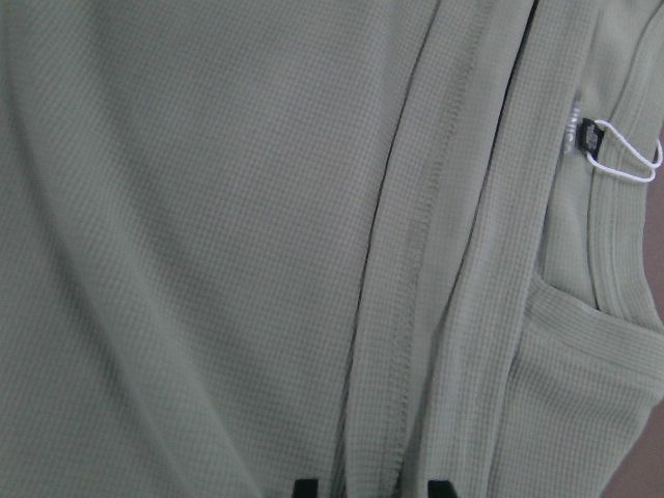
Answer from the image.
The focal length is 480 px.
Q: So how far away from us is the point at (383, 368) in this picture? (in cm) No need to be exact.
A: Somewhere near 18 centimeters.
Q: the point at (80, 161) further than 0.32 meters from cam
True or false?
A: false
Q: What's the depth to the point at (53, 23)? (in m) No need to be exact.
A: The camera is 0.18 meters from the point at (53, 23).
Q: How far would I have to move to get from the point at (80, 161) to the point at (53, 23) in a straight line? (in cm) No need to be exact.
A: Roughly 5 centimeters.
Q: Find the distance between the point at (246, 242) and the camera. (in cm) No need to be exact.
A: That's 18 centimeters.
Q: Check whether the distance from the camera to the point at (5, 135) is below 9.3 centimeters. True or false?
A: false
